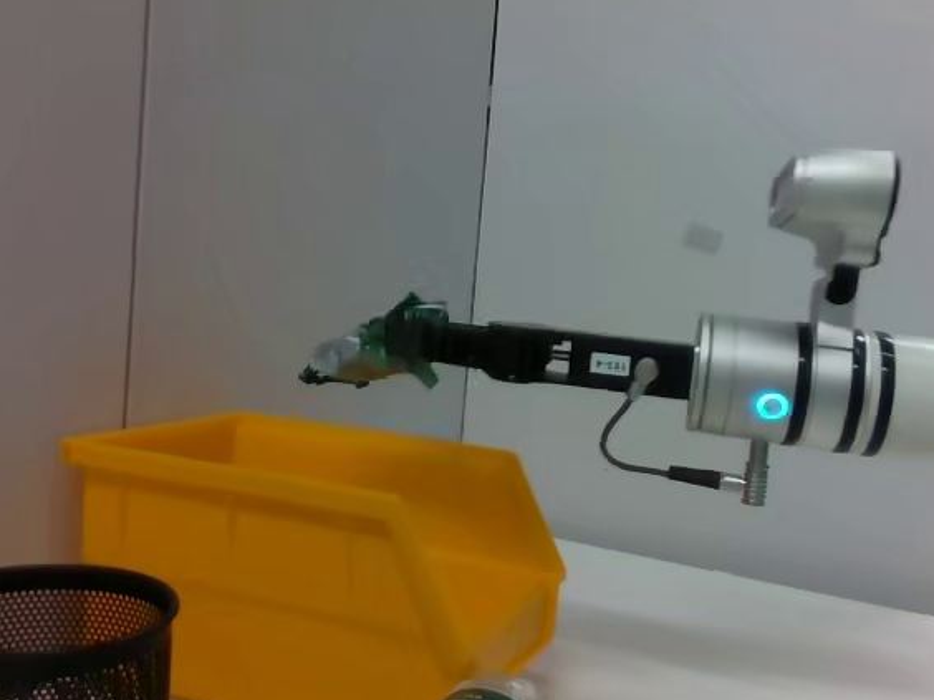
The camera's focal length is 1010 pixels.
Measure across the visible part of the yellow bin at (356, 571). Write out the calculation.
True span ≈ 23.9 cm
Edge pixels: (83, 546), (556, 610)
Span in pixels = √((556 - 83)² + (610 - 546)²) = 477 px
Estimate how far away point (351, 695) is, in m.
0.45
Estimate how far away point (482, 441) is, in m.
0.90
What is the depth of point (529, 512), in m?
0.55
